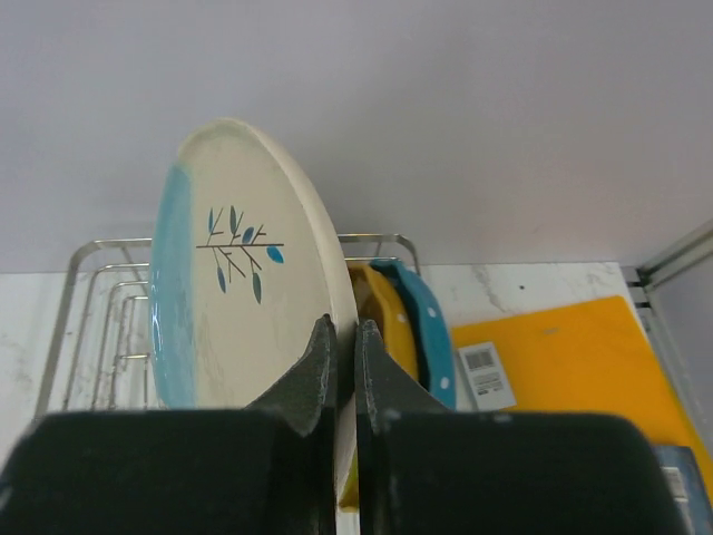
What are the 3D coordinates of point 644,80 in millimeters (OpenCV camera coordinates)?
(205, -133, 305)

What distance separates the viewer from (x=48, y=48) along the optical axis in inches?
9.75

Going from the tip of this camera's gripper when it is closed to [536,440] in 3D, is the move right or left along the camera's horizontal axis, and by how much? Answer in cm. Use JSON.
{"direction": "right", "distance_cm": 1.6}

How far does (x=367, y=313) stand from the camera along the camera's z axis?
305mm

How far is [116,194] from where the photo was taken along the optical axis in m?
0.369

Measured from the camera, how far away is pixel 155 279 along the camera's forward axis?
0.866ft

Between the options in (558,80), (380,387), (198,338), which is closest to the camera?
(380,387)

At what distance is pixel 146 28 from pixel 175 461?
27.7 cm

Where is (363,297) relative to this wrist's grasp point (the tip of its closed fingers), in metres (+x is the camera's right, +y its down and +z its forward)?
(0.009, 0.000, 0.164)

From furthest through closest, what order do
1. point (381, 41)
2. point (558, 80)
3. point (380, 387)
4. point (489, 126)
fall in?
point (489, 126) → point (558, 80) → point (381, 41) → point (380, 387)

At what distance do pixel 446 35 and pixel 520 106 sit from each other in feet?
0.297

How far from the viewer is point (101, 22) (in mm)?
237

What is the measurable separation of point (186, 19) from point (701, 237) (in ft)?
1.905

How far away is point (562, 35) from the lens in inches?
10.51

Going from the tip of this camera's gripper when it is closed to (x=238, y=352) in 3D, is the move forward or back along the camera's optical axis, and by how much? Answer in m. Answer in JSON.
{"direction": "forward", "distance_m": 0.056}

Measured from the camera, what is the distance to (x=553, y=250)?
1.737ft

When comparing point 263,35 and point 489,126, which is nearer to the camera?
point 263,35

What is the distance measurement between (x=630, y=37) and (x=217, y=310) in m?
0.300

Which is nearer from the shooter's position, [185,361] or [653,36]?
[185,361]

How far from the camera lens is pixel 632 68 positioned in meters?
0.294

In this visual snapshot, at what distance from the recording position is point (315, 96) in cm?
29.4

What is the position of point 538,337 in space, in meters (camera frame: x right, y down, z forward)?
(0.213, 0.079, 0.502)

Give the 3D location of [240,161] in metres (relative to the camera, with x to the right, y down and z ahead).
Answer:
(-0.052, -0.049, 0.198)

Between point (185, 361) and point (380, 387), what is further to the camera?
point (185, 361)

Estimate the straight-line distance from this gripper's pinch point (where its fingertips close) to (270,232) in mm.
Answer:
60

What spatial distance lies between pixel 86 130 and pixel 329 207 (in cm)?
20.2

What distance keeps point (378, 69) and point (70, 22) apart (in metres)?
0.176
